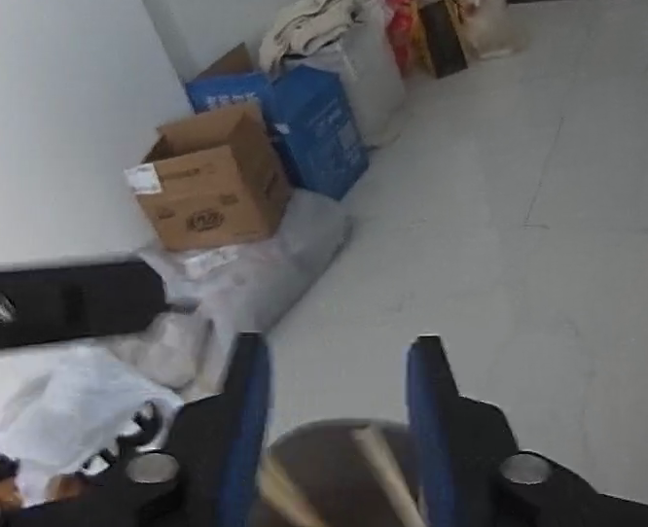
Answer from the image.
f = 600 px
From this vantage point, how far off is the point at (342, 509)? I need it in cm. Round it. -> approximately 21 centimetres
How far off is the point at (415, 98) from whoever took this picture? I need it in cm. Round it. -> approximately 176 centimetres
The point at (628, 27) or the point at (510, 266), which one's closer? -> the point at (510, 266)
